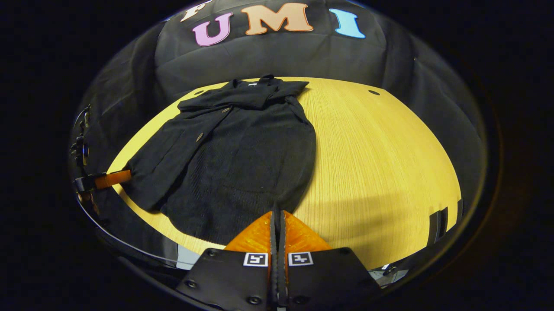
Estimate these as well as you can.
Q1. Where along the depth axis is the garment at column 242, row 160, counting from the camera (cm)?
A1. Looks like 21.7cm.

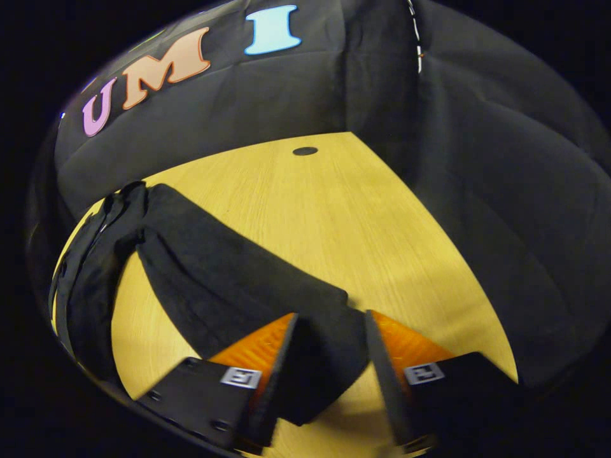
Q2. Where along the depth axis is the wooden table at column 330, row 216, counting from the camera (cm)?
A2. Looks like 26.3cm.

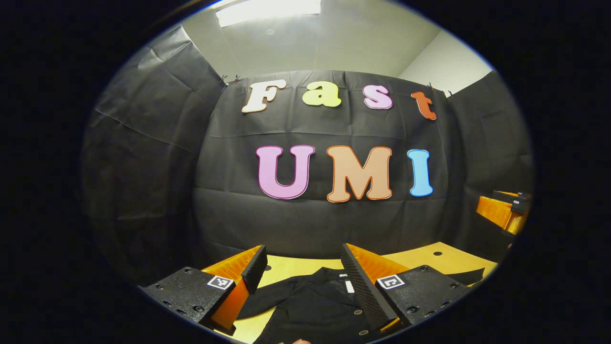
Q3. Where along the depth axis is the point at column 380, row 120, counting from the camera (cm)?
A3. Looks like 76.0cm.

